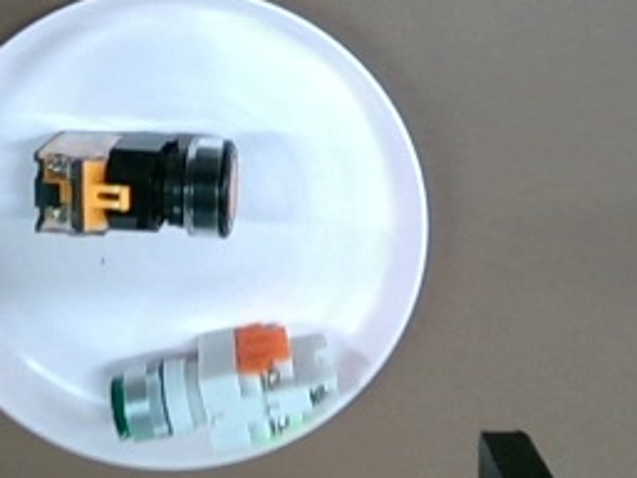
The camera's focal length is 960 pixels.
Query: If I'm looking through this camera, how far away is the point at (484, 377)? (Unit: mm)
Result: It's roughly 399mm from the lens.
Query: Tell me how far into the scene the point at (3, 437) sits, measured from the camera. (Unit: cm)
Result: It's about 38.5cm away.
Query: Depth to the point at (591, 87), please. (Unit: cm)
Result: It's 36.3cm away.
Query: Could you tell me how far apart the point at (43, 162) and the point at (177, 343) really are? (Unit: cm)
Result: My estimate is 9.6cm.
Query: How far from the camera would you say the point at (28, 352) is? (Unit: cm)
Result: I'd say 36.6cm.
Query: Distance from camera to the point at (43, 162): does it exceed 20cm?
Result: yes
